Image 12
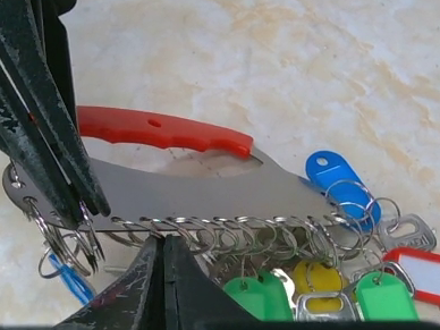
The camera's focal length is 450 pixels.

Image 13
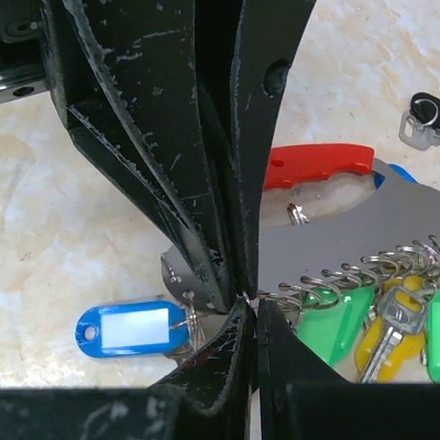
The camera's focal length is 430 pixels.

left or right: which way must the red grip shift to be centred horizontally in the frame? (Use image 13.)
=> Left
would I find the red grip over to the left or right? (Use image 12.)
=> Left
